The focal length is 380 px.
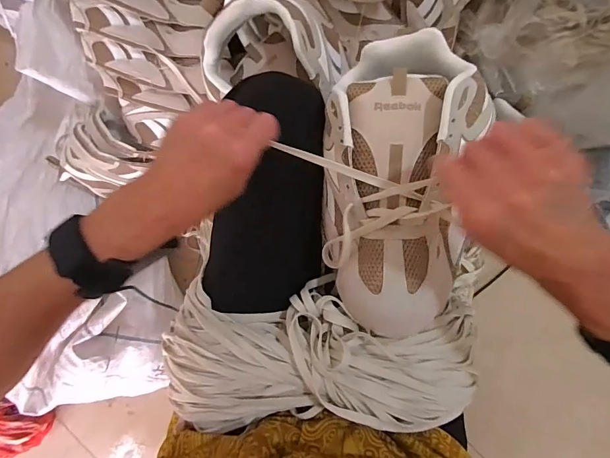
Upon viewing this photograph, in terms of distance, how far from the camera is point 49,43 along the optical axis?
0.533 m

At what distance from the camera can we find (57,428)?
0.782m

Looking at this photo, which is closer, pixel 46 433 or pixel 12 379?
pixel 12 379

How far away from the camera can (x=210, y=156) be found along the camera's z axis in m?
0.253

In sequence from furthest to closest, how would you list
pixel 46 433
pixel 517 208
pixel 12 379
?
pixel 46 433, pixel 12 379, pixel 517 208

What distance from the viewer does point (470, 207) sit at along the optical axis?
220mm

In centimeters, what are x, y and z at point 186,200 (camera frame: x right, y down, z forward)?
(-8.1, -1.9, 26.0)

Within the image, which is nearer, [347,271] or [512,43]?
[347,271]

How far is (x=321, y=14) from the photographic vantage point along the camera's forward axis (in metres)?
0.473

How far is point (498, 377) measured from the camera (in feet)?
2.382

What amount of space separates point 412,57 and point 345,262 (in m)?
0.192

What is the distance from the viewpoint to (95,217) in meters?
0.256

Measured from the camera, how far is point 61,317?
9.95 inches

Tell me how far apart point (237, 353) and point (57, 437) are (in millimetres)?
701

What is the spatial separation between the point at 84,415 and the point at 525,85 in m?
1.001

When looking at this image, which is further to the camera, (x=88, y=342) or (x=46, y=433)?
(x=46, y=433)

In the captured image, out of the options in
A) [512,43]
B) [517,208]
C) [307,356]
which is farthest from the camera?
[512,43]

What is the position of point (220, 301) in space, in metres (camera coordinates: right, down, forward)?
(-0.082, 0.071, 0.372)

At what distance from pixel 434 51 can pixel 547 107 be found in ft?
1.147

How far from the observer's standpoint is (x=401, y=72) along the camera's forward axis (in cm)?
31.4

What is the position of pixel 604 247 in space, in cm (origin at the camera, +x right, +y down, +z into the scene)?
(17.9, 1.1, 22.8)

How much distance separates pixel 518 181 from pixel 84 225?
0.268 metres

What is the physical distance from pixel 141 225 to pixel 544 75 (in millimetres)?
603
